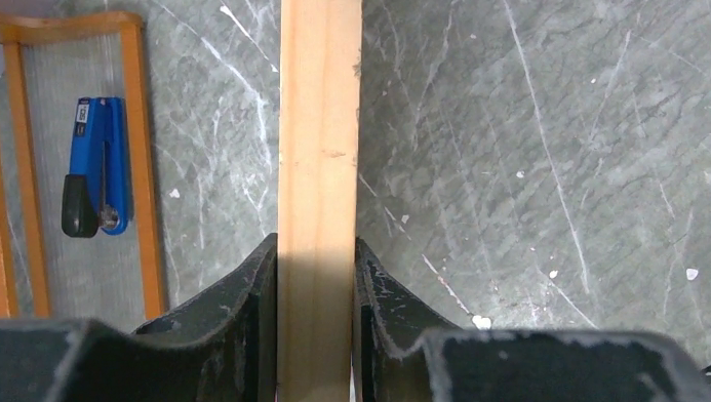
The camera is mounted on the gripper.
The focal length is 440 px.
The surface at (265,360) appears at a camera distance of 4 in.
Comparing the surface at (548,233) with the surface at (152,81), the nearer to the camera is the surface at (548,233).
Of the two, the surface at (7,112) and the surface at (542,220), the farther is the surface at (7,112).
